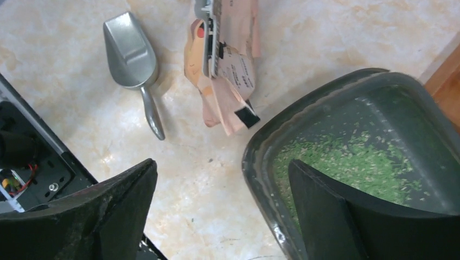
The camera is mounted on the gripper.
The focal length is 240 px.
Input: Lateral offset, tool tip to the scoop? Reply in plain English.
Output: Close to 17.1 cm to the left.
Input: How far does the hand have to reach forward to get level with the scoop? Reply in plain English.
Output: 28.8 cm.
